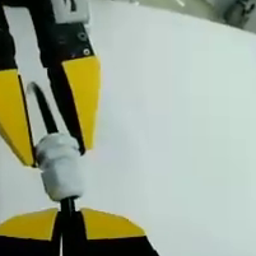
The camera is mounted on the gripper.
Q: distance between the gland at pixel (59,166) and the spot at pixel (52,194)?
=> 1.3 centimetres
Now determine: the spot at pixel (231,246) or the spot at pixel (9,133), which is farther from the camera?
=> the spot at pixel (231,246)
Roughly how far is the spot at pixel (249,26) from the spot at pixel (231,246) in the actual scene?
=> 395.9 centimetres
What is the distance between the camera and the gland at pixel (59,166)?
=> 11.7 centimetres
